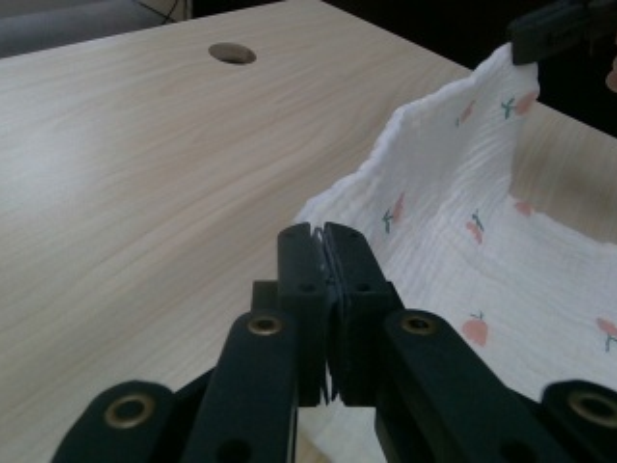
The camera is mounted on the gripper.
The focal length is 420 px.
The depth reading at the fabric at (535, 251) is 0.306 meters.
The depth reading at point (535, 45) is 0.271 meters.
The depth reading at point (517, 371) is 0.233 meters.
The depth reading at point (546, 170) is 0.401 meters.
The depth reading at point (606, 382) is 0.241 meters.
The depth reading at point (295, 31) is 0.500 meters.
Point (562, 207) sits 0.361 meters from the camera.
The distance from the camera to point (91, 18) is 1.485 meters.
